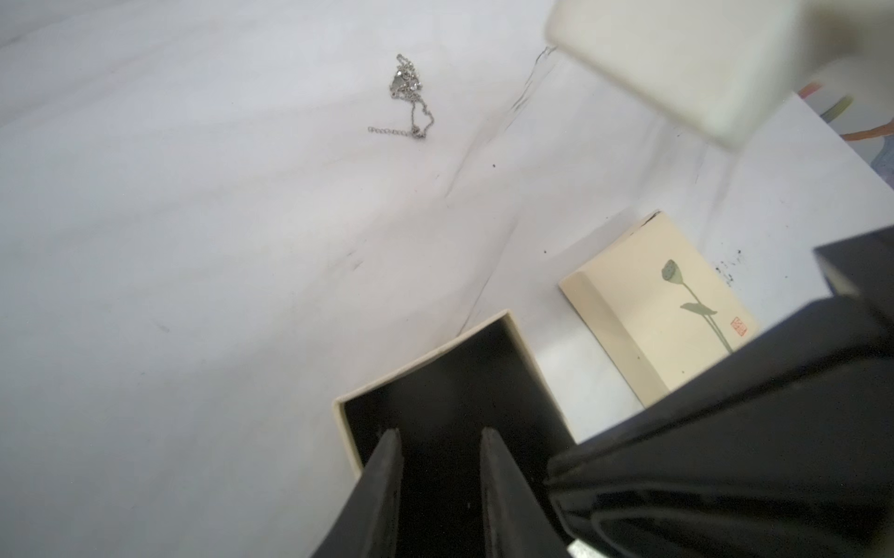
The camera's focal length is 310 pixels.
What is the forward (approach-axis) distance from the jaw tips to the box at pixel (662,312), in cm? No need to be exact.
approx. 9 centimeters
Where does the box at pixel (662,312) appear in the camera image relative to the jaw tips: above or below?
above
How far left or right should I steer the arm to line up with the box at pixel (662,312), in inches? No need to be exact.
5 inches right
